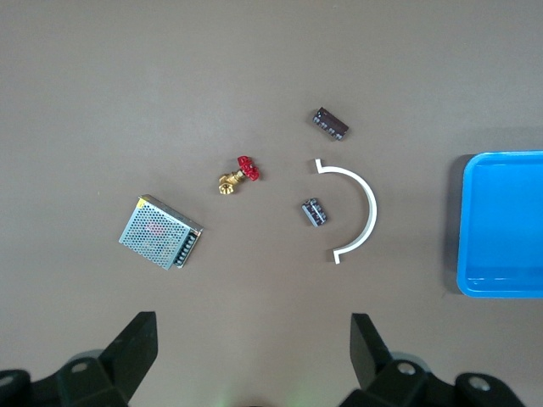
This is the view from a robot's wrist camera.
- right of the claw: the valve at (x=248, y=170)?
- No.
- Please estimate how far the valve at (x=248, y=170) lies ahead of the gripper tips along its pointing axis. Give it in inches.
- The forward offset of the valve at (x=248, y=170) from the gripper's fingertips along the gripper's axis is 16 inches.
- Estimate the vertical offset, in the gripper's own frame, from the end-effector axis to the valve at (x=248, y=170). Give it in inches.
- The up/down offset of the valve at (x=248, y=170) from the tool axis, in the gripper frame, is 4 inches up.
